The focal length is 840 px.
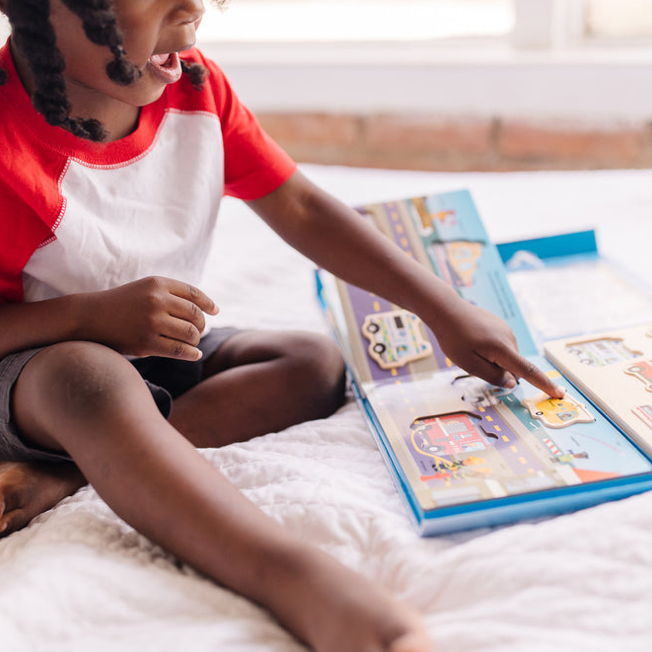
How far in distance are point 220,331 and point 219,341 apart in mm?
24

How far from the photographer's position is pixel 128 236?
740mm

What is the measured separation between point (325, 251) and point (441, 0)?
1.11 m

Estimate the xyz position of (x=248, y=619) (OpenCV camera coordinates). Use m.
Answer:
(-0.05, 0.17, 0.49)

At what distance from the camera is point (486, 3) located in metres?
1.71

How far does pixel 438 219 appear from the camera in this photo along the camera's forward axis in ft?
3.04

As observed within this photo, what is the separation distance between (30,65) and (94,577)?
37cm

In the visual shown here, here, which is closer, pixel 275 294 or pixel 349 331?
pixel 349 331

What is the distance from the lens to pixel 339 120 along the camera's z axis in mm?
1730

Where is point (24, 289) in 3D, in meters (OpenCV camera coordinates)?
(-0.26, -0.03, 0.71)

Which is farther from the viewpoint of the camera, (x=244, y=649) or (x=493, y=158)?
(x=493, y=158)

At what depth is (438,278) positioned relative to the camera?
2.64ft

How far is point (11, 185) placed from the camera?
2.14ft

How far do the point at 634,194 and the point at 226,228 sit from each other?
0.59 m

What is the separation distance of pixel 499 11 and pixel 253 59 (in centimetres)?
51

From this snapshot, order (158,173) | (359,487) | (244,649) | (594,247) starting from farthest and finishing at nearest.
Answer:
1. (594,247)
2. (158,173)
3. (359,487)
4. (244,649)

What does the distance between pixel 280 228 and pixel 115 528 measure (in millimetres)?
373

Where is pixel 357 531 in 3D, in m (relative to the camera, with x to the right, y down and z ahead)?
(0.02, 0.14, 0.57)

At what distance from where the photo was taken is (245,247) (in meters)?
1.16

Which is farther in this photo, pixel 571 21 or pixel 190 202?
pixel 571 21

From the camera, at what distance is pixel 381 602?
0.46 metres

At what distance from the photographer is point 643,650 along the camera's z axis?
18.0 inches

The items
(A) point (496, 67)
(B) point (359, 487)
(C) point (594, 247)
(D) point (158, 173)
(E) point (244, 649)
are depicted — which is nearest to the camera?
(E) point (244, 649)
